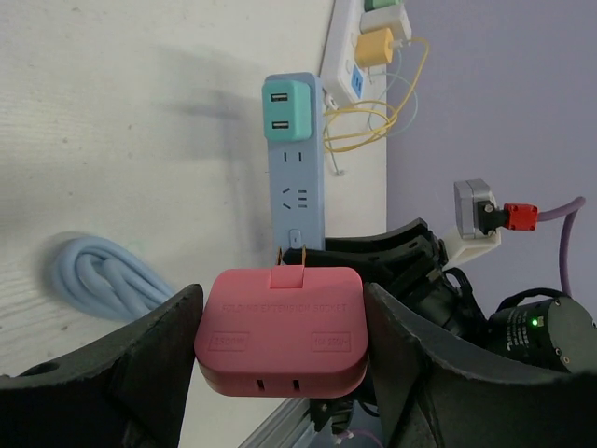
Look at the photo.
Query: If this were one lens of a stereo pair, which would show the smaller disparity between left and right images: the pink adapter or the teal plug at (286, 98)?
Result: the teal plug
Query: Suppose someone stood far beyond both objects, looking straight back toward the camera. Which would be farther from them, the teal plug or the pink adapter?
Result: the pink adapter
